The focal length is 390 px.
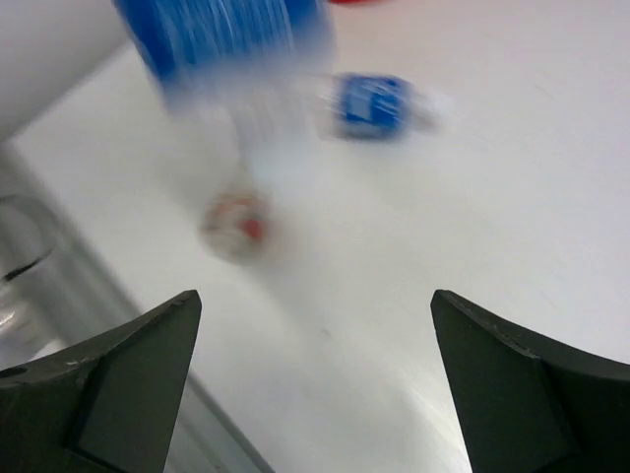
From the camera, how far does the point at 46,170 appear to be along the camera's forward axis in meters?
0.533

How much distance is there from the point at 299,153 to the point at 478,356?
39.6cm

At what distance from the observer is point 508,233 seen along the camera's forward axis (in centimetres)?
38.2

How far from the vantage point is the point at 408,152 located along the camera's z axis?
1.459 ft

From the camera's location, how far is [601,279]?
0.348m

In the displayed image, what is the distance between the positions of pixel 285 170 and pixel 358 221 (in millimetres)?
112

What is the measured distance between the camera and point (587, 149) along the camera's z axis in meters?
0.409

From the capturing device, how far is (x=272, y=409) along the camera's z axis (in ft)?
1.143

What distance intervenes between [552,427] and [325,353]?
11.89 inches

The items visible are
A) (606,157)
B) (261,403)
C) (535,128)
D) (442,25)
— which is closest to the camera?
(261,403)

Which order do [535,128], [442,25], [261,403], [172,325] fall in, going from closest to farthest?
1. [172,325]
2. [261,403]
3. [535,128]
4. [442,25]

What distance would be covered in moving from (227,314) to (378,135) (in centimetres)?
26.8

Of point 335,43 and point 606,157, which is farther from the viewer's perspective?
point 335,43

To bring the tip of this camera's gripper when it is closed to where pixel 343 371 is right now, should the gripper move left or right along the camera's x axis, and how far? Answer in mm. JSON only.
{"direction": "right", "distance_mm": 23}

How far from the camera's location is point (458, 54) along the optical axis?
1.640ft

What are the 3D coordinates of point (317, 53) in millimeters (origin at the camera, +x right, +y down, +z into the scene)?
(-3, -262, 544)

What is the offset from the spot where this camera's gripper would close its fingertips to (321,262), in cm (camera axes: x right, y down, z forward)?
(0.4, 0.1, 25.3)

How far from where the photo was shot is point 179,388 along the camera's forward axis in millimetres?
128

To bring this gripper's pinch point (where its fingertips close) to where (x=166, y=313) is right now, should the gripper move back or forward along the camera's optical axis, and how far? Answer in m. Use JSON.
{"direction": "back", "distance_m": 0.029}

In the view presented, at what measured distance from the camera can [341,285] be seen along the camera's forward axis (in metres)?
0.388

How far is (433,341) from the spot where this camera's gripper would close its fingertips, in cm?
23.7

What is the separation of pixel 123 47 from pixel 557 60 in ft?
2.207

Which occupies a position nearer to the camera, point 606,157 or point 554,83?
point 606,157

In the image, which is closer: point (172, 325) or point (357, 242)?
point (172, 325)

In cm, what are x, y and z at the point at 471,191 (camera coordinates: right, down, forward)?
(16.0, -5.0, 40.9)

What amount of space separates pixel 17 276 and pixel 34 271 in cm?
2.1

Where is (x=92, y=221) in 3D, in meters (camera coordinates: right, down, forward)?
(-0.285, -0.022, 0.480)
